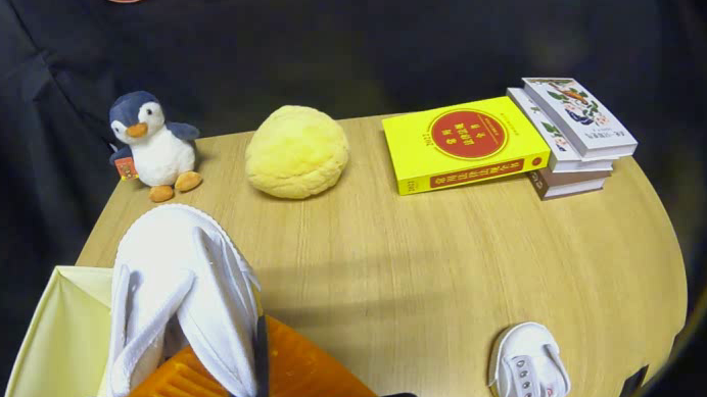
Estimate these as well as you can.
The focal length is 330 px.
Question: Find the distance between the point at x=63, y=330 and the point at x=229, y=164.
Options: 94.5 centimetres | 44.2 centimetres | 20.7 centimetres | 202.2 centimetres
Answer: 44.2 centimetres

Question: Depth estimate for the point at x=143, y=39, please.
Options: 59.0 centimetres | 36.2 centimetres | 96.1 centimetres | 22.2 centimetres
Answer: 59.0 centimetres

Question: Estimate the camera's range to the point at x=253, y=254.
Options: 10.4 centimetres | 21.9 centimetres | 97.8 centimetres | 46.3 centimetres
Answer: 46.3 centimetres

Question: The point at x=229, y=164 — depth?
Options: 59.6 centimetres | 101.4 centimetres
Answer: 59.6 centimetres

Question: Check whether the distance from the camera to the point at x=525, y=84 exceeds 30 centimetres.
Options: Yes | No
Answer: Yes

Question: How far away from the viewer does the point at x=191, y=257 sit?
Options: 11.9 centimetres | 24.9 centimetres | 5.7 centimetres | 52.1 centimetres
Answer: 11.9 centimetres

